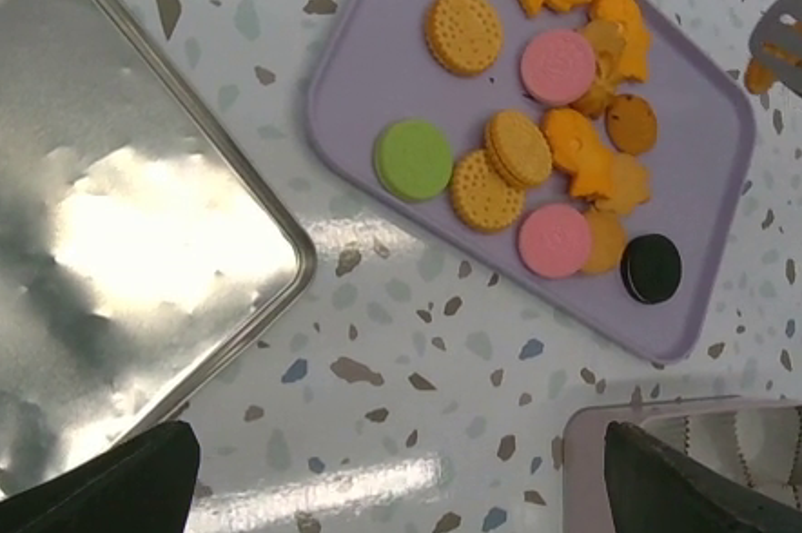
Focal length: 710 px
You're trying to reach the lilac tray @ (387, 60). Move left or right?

From what I can see, left.

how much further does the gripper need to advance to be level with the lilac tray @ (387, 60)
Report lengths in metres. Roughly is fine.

It's 0.28 metres.

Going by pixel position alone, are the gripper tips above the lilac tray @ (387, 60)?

Nope.

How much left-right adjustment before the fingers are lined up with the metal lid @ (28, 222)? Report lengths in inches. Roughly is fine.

About 7 inches left, I think.

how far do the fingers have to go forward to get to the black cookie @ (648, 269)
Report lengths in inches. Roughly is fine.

Approximately 10 inches.

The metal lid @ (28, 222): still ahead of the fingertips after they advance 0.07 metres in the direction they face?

yep

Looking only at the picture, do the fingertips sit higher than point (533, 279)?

Nope.

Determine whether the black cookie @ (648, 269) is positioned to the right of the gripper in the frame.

yep

